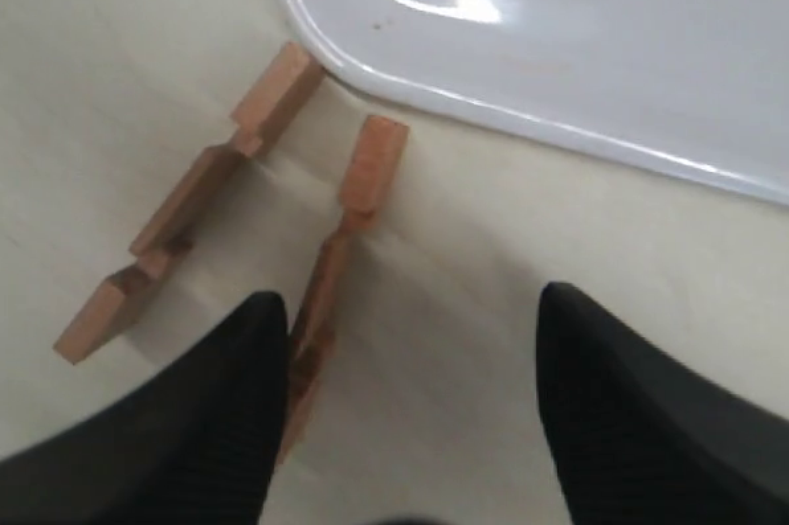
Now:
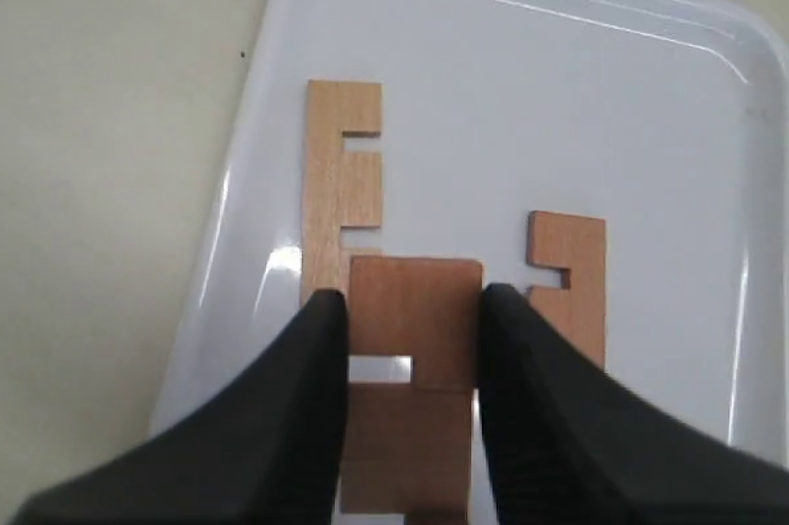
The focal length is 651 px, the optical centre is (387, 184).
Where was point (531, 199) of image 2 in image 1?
out of view
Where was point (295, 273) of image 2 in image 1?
out of view
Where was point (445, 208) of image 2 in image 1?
out of view
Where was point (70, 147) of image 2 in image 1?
out of view
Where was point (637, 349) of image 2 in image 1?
out of view
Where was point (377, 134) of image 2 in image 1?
out of view
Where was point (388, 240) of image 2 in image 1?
out of view
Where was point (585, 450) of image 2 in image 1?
on the gripper
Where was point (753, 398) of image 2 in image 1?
out of view
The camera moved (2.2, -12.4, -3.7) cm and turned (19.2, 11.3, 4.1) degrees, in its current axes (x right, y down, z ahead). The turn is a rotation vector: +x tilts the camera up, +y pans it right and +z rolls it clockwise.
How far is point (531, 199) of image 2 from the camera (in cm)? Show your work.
In image 1: out of view, so can't triangulate
Depth by eye ≈ 23.4 cm
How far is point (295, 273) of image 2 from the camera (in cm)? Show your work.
In image 1: out of view, so can't triangulate
Depth by eye ≈ 21.4 cm
